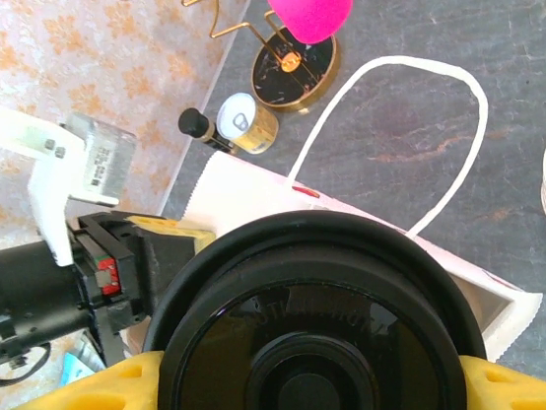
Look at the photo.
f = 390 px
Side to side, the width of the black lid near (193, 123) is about 0.045 m.
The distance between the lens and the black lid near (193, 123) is 0.564 m.
